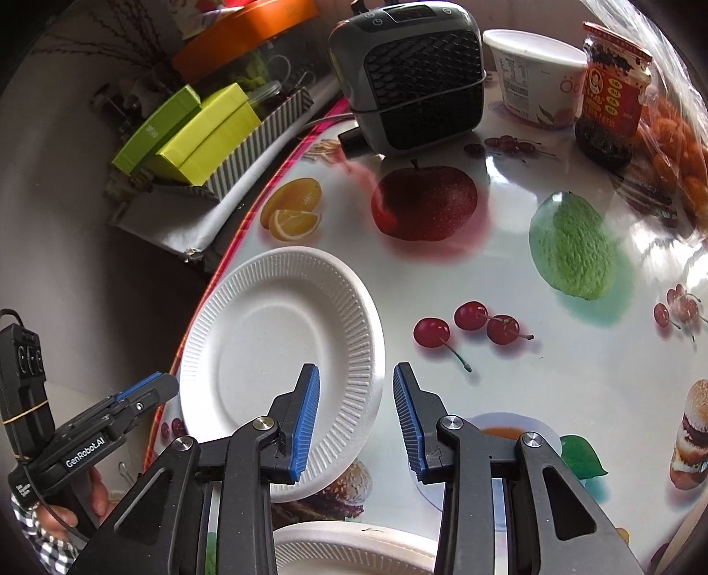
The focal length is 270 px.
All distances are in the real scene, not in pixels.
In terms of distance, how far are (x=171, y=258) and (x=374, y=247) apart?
0.968 m

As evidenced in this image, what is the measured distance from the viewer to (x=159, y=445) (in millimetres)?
188

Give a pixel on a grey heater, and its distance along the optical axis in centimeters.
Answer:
[412, 75], 13.6 centimeters

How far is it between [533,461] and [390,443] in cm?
9.2

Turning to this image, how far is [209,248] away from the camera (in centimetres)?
31.3

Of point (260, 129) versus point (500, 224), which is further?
point (260, 129)

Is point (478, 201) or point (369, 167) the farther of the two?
point (369, 167)

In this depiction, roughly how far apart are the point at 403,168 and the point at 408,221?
61 millimetres

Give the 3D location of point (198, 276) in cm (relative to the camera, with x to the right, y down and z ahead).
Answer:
(-62.7, -9.8, 97.3)

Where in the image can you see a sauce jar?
(613, 93)

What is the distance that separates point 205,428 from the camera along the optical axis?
16.6cm

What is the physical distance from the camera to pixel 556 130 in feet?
0.573

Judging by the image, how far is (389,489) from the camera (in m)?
0.123

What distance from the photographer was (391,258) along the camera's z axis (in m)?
0.179

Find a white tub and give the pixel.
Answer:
(536, 75)

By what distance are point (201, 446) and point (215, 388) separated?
0.129 meters

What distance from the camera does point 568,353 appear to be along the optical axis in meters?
0.116

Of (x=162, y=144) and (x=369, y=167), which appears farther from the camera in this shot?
(x=162, y=144)

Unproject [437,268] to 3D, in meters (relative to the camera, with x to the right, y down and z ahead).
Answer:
(0.053, -0.020, 0.165)

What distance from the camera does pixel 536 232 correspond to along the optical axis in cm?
14.9
